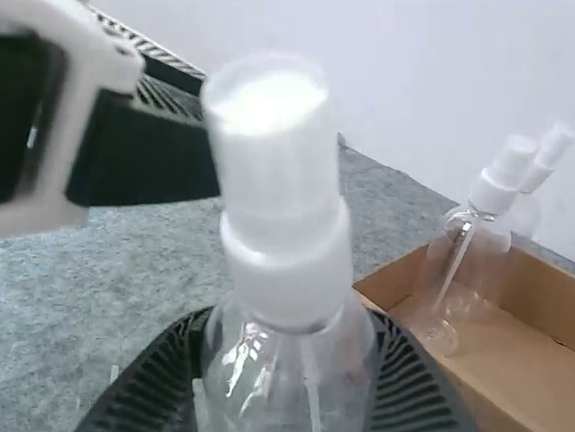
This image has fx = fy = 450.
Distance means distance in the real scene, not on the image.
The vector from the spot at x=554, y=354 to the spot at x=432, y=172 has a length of 278 mm.
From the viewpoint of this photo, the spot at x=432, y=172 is 543 mm away.
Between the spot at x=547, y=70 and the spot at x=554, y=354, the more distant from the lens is the spot at x=547, y=70.
